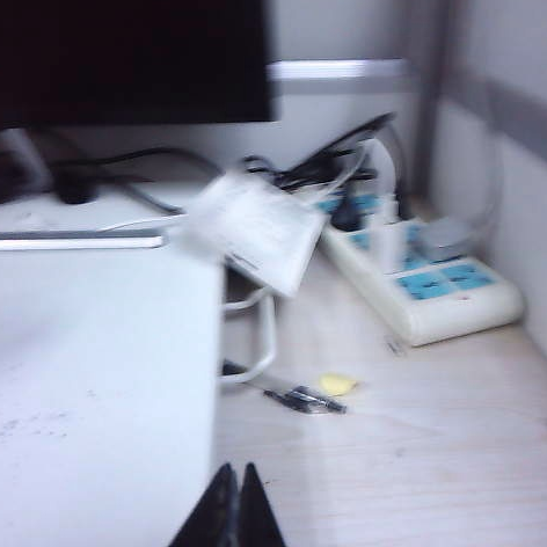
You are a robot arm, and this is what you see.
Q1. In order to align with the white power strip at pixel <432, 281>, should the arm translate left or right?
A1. Right, judging by the image.

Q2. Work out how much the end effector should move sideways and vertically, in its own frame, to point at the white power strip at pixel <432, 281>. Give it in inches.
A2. Move 4.8 in right and 6.1 in down.

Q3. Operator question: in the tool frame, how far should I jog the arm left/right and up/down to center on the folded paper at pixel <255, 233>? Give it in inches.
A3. Shift 1.0 in left and 5.0 in down.

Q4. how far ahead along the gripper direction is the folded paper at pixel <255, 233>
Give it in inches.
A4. Looks like 13.1 in.

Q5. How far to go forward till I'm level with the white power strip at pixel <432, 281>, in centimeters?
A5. 30.3 cm along the approach axis.

